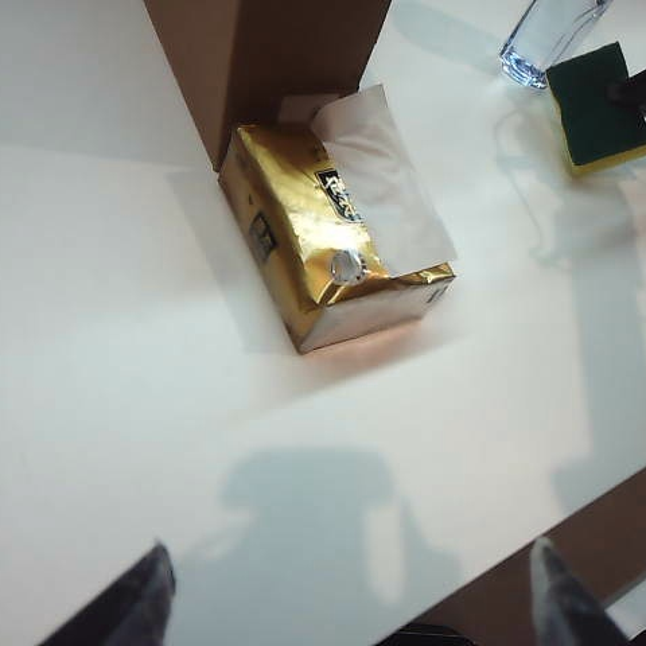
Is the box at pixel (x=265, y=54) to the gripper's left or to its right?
Pretty sure it's left.
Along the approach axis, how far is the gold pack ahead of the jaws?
Still 27.2 cm.
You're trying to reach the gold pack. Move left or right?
Confirmed: left.
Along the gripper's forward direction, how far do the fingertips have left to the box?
About 31.0 cm along the axis.
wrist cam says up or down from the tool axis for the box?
The answer is up.
